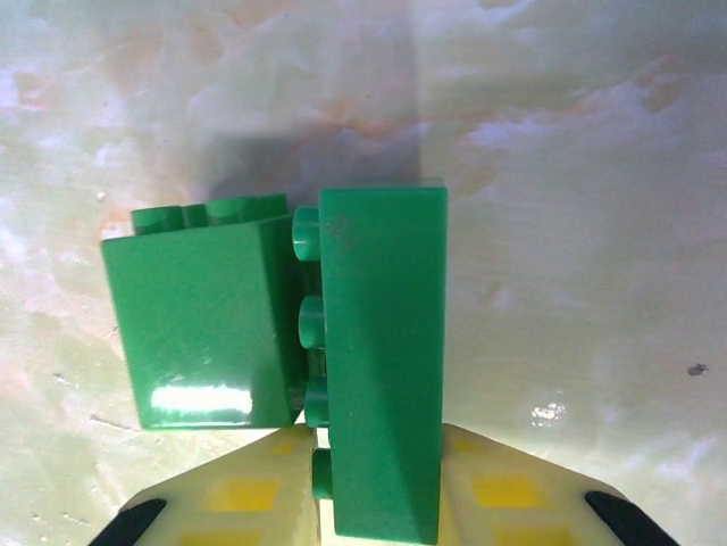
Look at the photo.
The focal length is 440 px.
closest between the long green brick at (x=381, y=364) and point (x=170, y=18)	The long green brick at (x=381, y=364)
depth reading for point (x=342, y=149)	101 mm
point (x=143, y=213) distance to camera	81 mm
